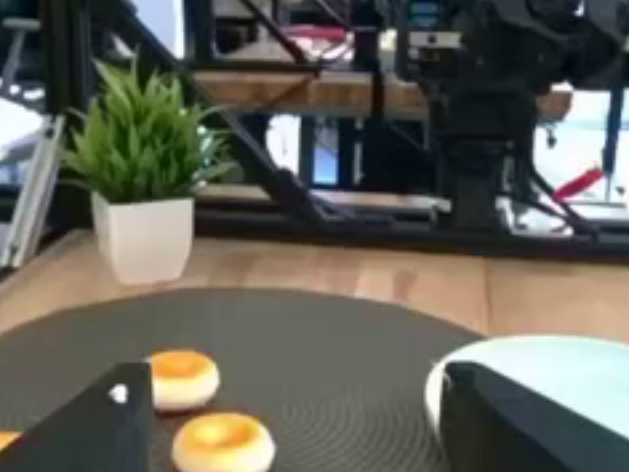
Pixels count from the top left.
<question>How far back from the lens is the spot at pixel x=406, y=289?
[A] 32cm
[B] 67cm</question>
<answer>B</answer>
<question>distance the spot at pixel x=25, y=214 and the spot at pixel x=161, y=417
[A] 32cm
[B] 16cm
[C] 8cm</question>
<answer>A</answer>
<question>Is the spot at pixel x=25, y=214 or is the spot at pixel x=161, y=417 the farther one from the camera?
[A] the spot at pixel x=25, y=214
[B] the spot at pixel x=161, y=417</question>
<answer>A</answer>
<question>Judging by depth only, is the spot at pixel x=539, y=356 nearer to the viewer than the spot at pixel x=515, y=468?
[A] No
[B] Yes</question>
<answer>A</answer>
<question>I want to know how far the spot at pixel x=123, y=398 is from the camera.
[A] 31cm
[B] 9cm
[C] 20cm
[D] 13cm</question>
<answer>B</answer>
<question>Please report the distance between the lens and the spot at pixel x=358, y=209.
[A] 81cm
[B] 47cm
[C] 16cm
[D] 27cm</question>
<answer>A</answer>
